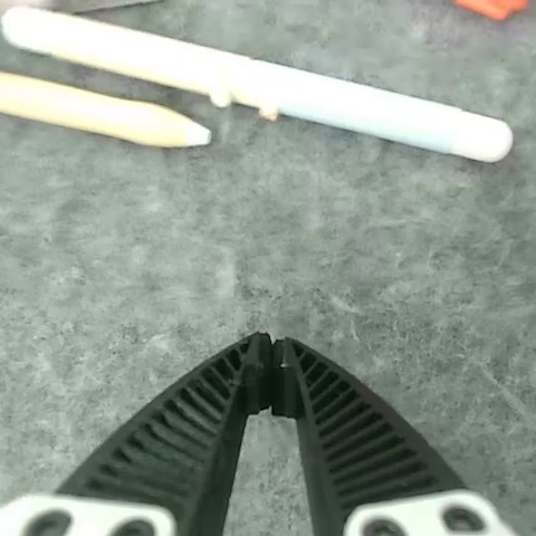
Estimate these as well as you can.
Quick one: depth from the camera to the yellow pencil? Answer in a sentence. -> From the look of it, the yellow pencil is 13.9 centimetres from the camera.
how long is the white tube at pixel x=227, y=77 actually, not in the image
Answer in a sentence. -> The estimated length of the white tube at pixel x=227, y=77 is 14.8 centimetres.
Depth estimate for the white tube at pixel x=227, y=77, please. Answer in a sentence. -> The camera depth at the white tube at pixel x=227, y=77 is 13.7 centimetres.
